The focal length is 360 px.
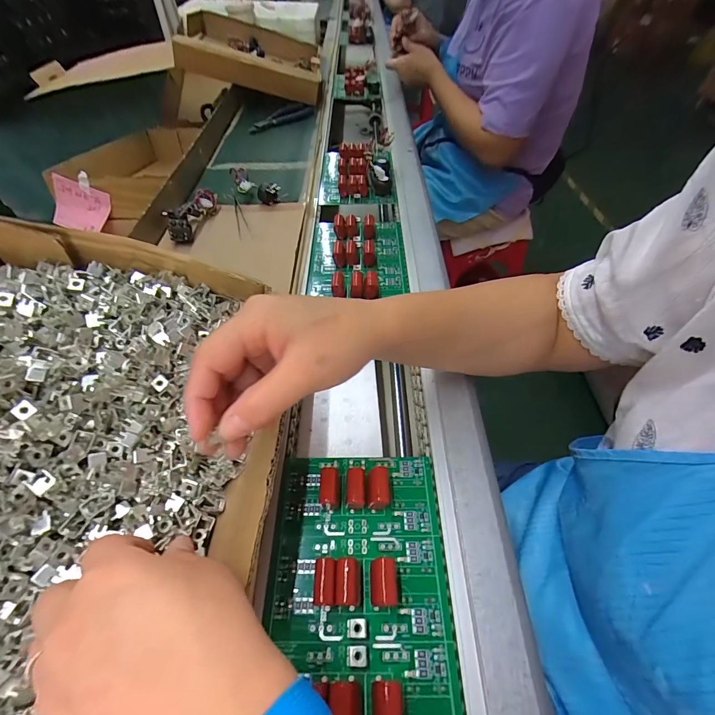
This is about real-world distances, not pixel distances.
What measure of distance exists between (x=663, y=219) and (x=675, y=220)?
12 mm

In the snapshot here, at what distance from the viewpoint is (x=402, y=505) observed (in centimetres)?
28.3

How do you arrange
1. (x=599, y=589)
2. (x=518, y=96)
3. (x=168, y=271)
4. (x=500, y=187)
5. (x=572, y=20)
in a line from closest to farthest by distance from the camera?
(x=599, y=589)
(x=168, y=271)
(x=572, y=20)
(x=518, y=96)
(x=500, y=187)

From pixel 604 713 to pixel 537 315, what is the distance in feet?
1.013

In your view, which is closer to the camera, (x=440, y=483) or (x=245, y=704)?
(x=245, y=704)

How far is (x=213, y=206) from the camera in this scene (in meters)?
0.531

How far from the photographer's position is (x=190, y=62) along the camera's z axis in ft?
2.650

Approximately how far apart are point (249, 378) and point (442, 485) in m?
0.172

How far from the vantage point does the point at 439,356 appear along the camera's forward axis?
28.3cm

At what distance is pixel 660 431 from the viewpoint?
22.9 centimetres

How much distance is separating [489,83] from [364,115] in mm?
671

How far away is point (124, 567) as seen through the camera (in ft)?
0.527

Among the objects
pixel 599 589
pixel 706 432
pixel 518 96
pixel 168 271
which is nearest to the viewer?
pixel 706 432

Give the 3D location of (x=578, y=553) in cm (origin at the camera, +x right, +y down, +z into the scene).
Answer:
(17.2, 15.3, 28.0)

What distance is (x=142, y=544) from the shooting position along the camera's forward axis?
0.224 metres

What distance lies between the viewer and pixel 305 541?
267mm

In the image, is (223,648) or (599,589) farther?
(599,589)

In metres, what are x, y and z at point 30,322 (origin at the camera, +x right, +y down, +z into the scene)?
(-0.237, -0.025, 0.261)

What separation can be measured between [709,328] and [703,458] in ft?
0.263

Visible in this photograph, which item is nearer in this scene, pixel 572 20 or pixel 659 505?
pixel 659 505

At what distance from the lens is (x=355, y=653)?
0.725 ft

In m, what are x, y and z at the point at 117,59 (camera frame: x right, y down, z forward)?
(-0.718, -0.890, 1.075)

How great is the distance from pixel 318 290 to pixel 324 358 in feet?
0.858
